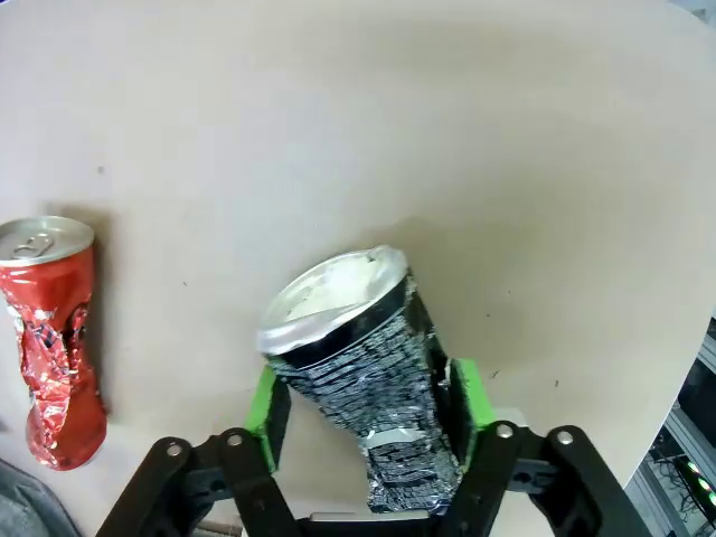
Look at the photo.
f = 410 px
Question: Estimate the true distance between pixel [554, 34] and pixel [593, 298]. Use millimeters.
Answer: 110 millimeters

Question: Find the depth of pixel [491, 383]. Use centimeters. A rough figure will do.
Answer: 18 centimeters

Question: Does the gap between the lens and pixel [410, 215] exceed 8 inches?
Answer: no

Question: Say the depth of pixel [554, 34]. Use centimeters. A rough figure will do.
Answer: 12 centimeters

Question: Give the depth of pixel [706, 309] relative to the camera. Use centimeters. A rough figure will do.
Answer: 16 centimeters

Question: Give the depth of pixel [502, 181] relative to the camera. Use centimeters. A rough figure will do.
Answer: 14 centimeters

